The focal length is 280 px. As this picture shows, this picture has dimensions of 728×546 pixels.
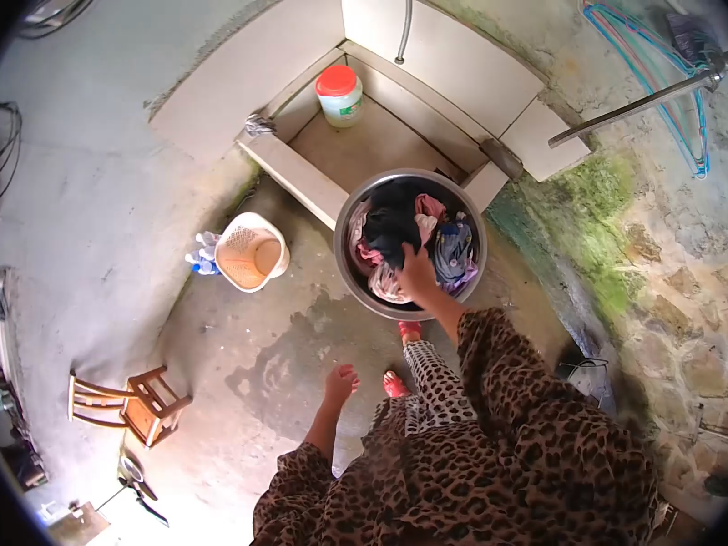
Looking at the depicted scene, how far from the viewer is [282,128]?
99.8cm

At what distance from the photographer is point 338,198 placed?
0.929 m

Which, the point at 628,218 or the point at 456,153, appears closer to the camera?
the point at 628,218

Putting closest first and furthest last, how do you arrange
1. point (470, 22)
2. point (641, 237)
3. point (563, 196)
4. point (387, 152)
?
1. point (470, 22)
2. point (641, 237)
3. point (563, 196)
4. point (387, 152)

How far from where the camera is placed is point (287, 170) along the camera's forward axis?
941mm

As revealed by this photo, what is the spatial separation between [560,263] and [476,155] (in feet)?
2.457

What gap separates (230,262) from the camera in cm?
107.5

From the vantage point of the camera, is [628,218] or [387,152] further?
[387,152]

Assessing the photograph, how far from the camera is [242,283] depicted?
40.81 inches

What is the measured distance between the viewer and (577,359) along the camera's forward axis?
119.5cm

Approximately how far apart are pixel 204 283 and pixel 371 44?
4.523 ft

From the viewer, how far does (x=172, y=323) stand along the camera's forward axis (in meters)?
1.347

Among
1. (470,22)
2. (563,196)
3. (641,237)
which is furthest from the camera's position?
(563,196)

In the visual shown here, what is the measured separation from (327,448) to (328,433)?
0.118 ft

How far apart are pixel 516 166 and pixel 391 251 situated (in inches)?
24.71

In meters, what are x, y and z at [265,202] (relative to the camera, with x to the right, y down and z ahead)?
(-0.493, -0.344, 1.311)

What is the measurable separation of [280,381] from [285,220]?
0.797 m

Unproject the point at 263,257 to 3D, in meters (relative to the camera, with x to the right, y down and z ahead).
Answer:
(-0.479, -0.067, 1.275)

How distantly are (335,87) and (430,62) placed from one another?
1.176ft

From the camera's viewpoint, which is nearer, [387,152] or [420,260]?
[420,260]

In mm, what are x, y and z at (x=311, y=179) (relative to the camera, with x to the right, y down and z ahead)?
(-186, -324, 933)

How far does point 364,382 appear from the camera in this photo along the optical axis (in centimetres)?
124.6

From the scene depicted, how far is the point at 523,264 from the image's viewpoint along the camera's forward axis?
1.251m
